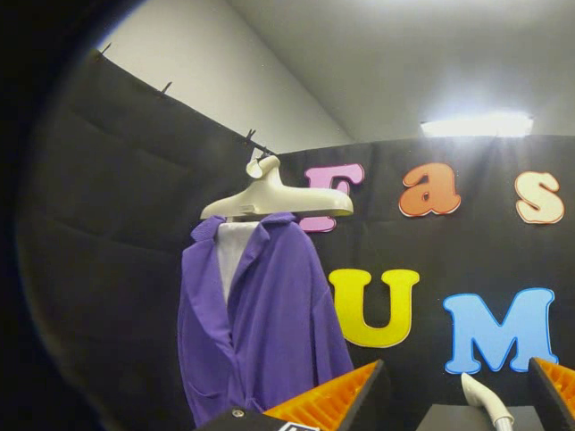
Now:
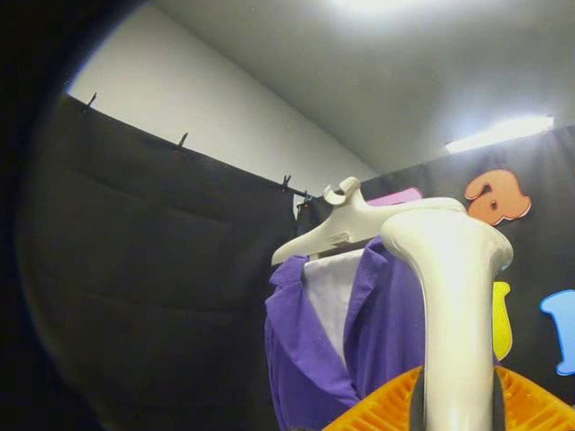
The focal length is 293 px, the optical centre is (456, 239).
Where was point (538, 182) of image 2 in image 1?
[475, 184]
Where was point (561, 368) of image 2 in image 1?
[449, 366]
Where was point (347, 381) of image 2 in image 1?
[227, 330]
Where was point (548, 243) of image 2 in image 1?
[466, 244]
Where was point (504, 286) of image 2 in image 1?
[413, 276]
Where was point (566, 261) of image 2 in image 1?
[478, 266]
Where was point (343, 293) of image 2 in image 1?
[238, 256]
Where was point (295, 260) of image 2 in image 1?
[214, 219]
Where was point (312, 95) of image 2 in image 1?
[308, 54]
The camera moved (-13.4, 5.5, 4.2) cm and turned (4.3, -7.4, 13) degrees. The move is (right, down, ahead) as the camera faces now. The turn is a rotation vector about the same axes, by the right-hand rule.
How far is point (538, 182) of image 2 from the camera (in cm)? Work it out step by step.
Same point in image 1: (475, 184)
Lens distortion: too large to triangulate
Depth by eye ≈ 100.7 cm
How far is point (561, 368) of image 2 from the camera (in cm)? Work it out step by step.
Same point in image 1: (449, 366)
Lens distortion: too large to triangulate
Depth by eye ≈ 72.9 cm
